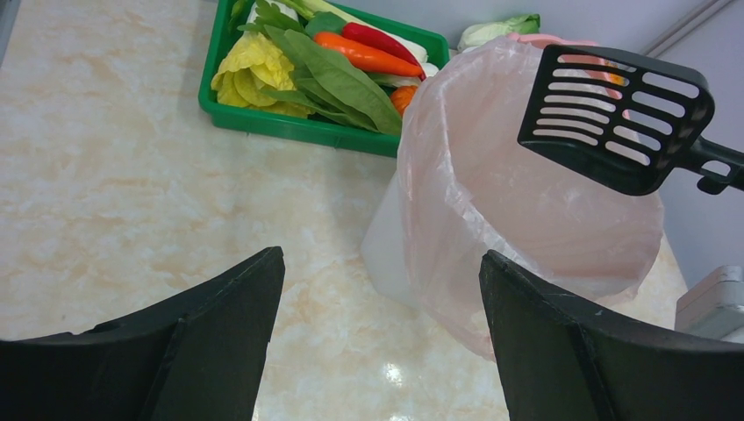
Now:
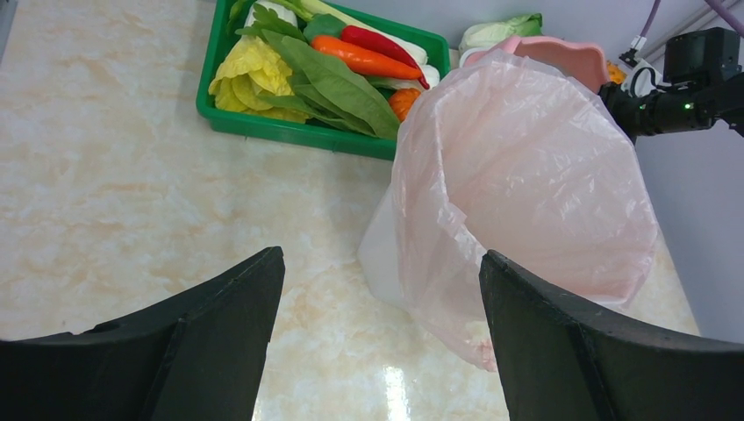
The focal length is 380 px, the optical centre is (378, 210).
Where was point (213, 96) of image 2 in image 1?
[215, 91]
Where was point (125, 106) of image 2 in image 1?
[127, 102]
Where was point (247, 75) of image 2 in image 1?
[249, 70]
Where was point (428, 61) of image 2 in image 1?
[428, 60]
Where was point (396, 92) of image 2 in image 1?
[396, 89]
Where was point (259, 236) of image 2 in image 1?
[261, 231]
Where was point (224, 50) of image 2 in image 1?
[226, 47]
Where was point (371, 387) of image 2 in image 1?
[376, 383]
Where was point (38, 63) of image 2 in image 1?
[40, 60]
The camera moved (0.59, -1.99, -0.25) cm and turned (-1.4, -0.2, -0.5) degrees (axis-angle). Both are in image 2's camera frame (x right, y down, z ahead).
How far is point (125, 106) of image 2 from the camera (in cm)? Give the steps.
In image 1: (127, 102)
Lens distortion: small
With the camera's turn undone = (127, 102) rotated by (1.4, 0.2, 0.5) degrees = (128, 90)
Shift in y = 90 - 106 = -16 px
Pixels from centre = 90 - 210 = -120 px
Depth = (focal length * move down - pixels from centre * move ahead) / shift = (380 * (-1.99) - (-120) * (-0.25)) / (-16) = (-756.2 - 30) / (-16) = -786.2 / (-16) = 49.1 cm
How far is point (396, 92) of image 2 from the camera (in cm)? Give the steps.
In image 1: (396, 89)
Lens distortion: small
With the camera's turn undone = (396, 89) rotated by (1.4, 0.2, 0.5) degrees = (399, 79)
Shift in y = 79 - 92 = -13 px
Pixels from centre = 79 - 210 = -131 px
Depth = (focal length * move down - pixels from centre * move ahead) / shift = (380 * (-1.99) - (-131) * (-0.25)) / (-13) = (-756.2 - 32.75) / (-13) = -788.95 / (-13) = 60.7 cm
